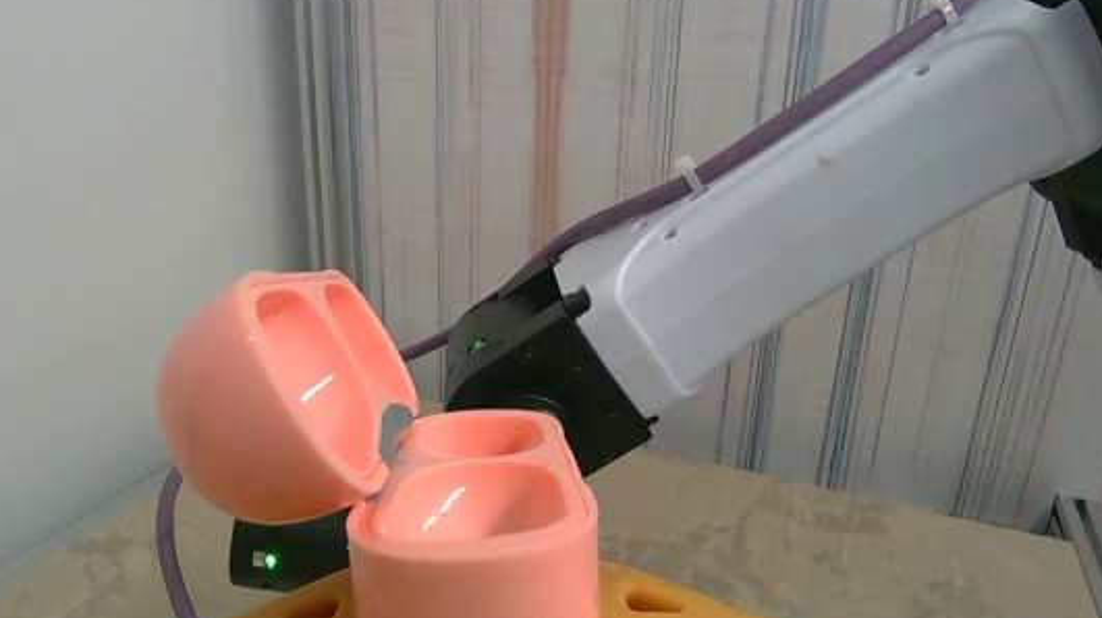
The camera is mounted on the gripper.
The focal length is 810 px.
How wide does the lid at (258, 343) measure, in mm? 21mm
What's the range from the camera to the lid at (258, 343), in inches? 2.6in
